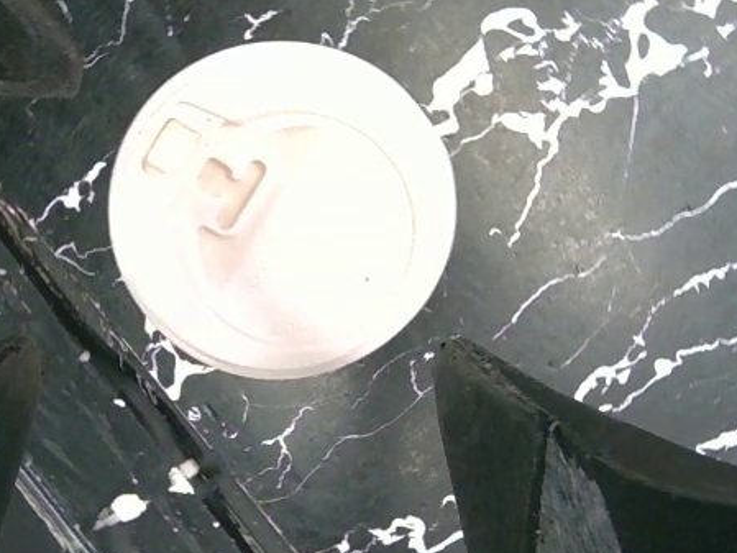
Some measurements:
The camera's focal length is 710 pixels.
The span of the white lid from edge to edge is 8.7 cm.
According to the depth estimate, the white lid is 18.2 cm from the camera.
